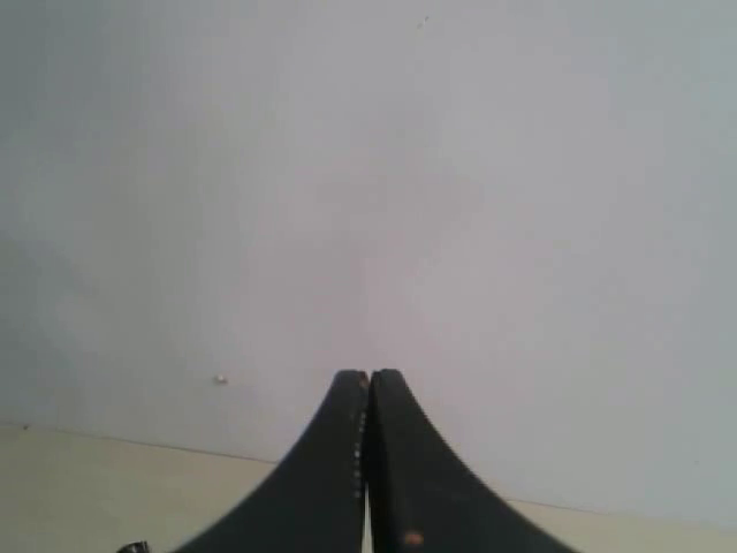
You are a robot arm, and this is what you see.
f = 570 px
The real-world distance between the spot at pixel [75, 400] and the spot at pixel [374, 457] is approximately 789 mm.
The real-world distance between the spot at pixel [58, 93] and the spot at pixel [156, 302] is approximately 239 mm.
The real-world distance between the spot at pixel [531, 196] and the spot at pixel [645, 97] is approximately 112 mm.
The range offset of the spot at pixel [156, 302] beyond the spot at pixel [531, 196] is 166 mm.
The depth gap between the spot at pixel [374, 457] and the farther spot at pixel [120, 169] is 488 mm.
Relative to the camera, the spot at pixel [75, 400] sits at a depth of 765 mm.
